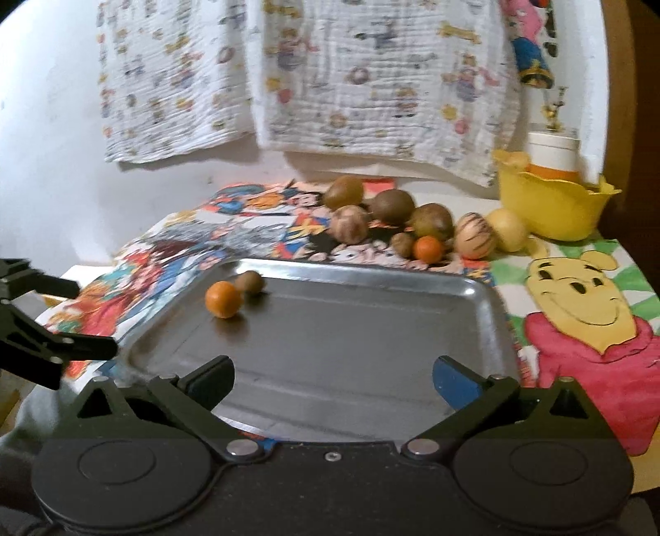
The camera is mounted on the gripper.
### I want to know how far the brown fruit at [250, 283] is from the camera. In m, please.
Around 0.296 m.

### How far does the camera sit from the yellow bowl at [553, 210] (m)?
Around 0.321 m.

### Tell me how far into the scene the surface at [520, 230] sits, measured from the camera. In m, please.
Around 0.315 m.

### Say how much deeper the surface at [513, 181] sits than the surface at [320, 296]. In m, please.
Around 0.058 m.

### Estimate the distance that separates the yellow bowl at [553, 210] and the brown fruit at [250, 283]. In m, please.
Around 0.383 m.

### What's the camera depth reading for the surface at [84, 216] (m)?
Around 0.815 m.

